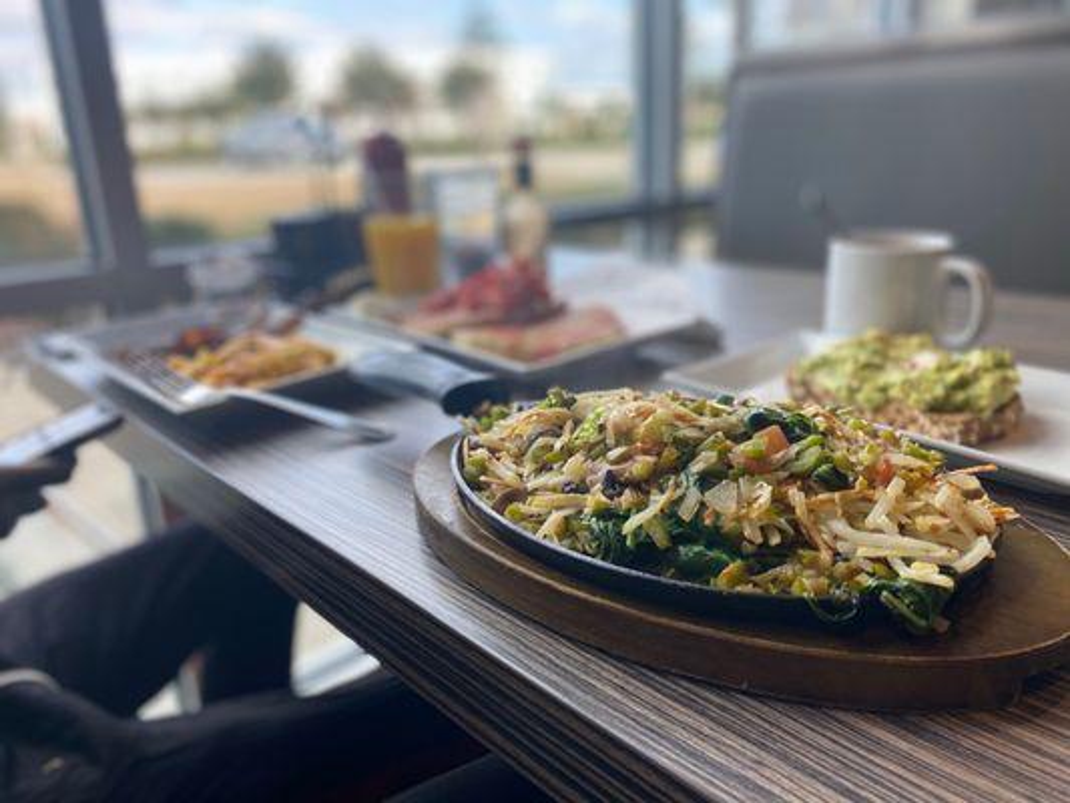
Which one is more distant from the lens: the metal fork or pixel x=488, y=500? the metal fork
Along the viewing direction, how far away is the avocado toast? 0.678 m
Can you tell me whether pixel x=101, y=33 or the cast iron skillet at pixel x=667, y=585 is closer to the camera? the cast iron skillet at pixel x=667, y=585
How far back from the lens is pixel x=583, y=484? 0.555 m
For this image, is the toasted bread slice less than 0.3 m away from the camera? Return a boolean. false
please estimate depth for the veggie skillet at pixel x=737, y=498 0.521 m
In this image, is pixel x=47, y=472 over 1.8 m away from the camera? Return a boolean. false
Give an estimate of the distance between the avocado toast at pixel x=916, y=386 and the veggie skillet at pixel x=737, y=498. 0.203 m
